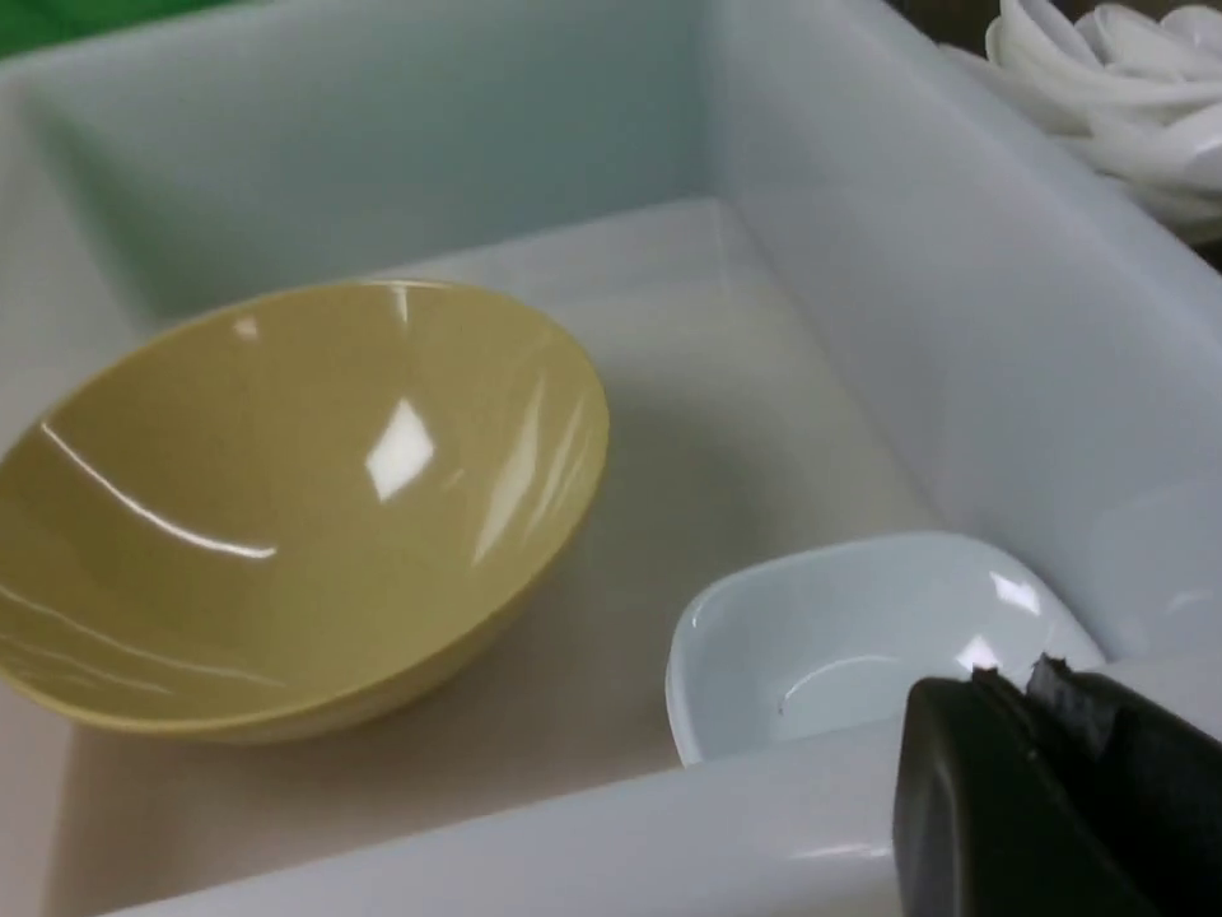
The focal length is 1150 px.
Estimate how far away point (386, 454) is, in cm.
47.6
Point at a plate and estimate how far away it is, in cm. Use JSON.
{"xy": [845, 638], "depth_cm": 38.7}
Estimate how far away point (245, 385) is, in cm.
47.6
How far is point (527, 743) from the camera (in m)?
0.40
